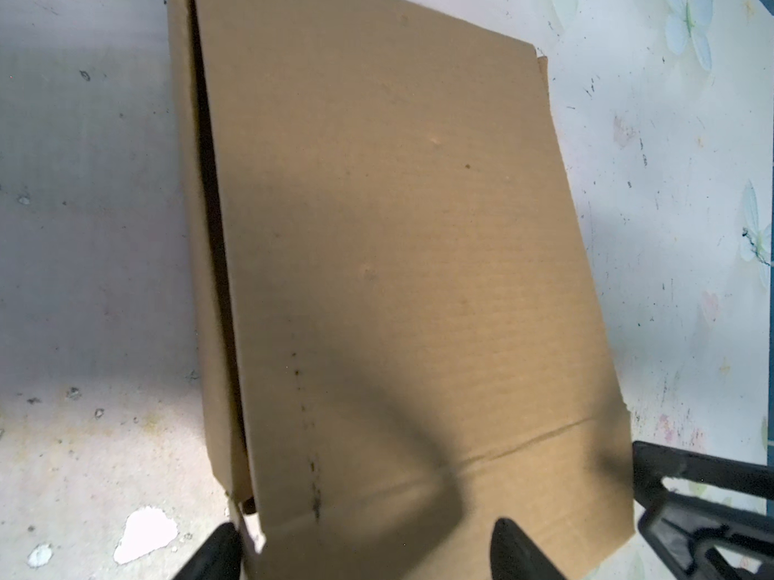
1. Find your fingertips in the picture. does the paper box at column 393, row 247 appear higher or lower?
The paper box at column 393, row 247 is higher in the picture.
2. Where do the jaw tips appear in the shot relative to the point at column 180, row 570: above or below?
In the shot, the jaw tips are above the point at column 180, row 570.
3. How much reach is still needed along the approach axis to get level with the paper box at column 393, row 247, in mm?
Estimated 43 millimetres.
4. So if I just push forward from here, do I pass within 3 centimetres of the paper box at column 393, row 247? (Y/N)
N
